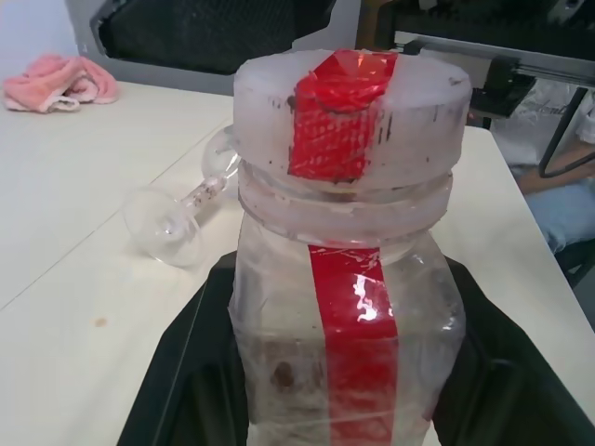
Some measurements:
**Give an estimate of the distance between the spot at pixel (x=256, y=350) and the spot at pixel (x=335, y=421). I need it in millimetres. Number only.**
20

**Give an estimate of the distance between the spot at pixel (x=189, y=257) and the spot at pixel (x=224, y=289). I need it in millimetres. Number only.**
247

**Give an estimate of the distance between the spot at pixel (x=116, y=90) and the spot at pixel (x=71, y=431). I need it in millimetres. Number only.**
666

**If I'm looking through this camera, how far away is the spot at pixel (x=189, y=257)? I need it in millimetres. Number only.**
302

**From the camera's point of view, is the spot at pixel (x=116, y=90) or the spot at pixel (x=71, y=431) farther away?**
spot at pixel (x=116, y=90)

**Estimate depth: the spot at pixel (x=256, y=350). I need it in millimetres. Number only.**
60

